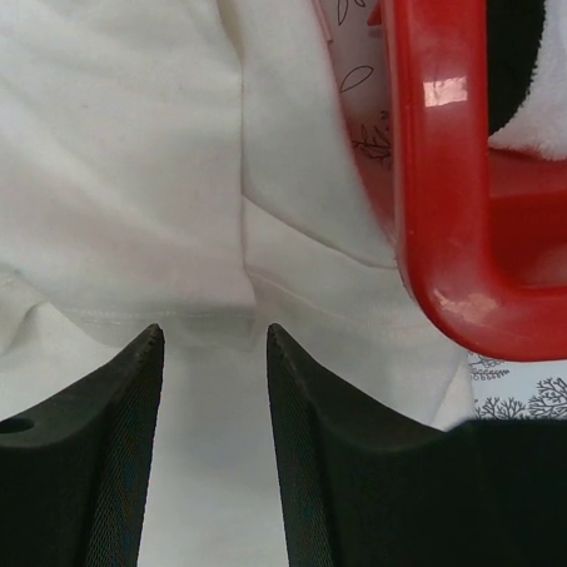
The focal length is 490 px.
### Do you know how far the fingertips are from the cloth at (566,119)?
It's 0.111 m.

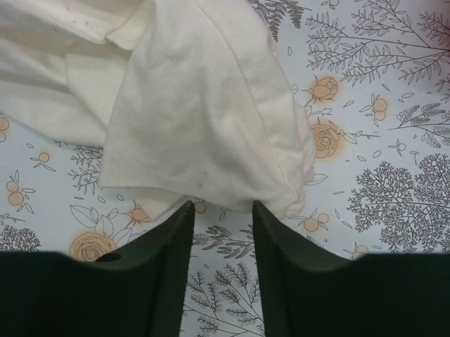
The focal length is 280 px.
### Do you know how far the fingertips are from the cloth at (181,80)?
It's 0.072 m.

